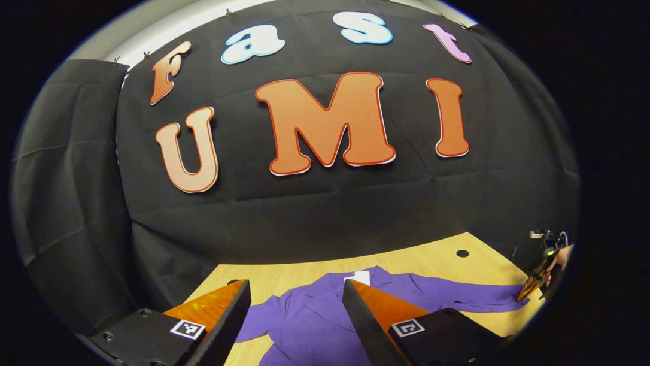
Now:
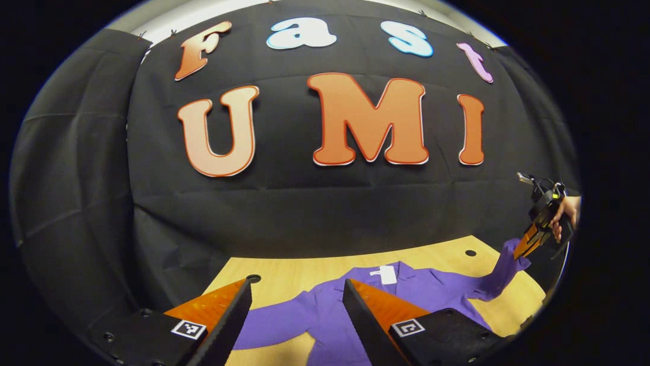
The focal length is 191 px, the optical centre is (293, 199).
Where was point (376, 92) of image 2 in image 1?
[326, 93]
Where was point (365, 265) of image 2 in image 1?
[342, 270]
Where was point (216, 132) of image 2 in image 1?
[186, 152]
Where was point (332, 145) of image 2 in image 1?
[286, 154]
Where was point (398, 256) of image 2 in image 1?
[380, 259]
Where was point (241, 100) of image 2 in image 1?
[201, 121]
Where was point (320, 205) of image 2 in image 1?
[286, 213]
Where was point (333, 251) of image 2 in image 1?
[310, 256]
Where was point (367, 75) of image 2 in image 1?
[317, 76]
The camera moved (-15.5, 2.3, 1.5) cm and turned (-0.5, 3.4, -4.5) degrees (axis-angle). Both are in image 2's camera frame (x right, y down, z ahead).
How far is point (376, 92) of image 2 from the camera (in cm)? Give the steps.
In image 1: (326, 93)
Lens distortion: too large to triangulate
Estimated depth ≈ 45.5 cm
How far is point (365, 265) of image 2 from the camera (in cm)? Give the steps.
In image 1: (342, 270)
Lens distortion: too large to triangulate
Estimated depth ≈ 65.1 cm
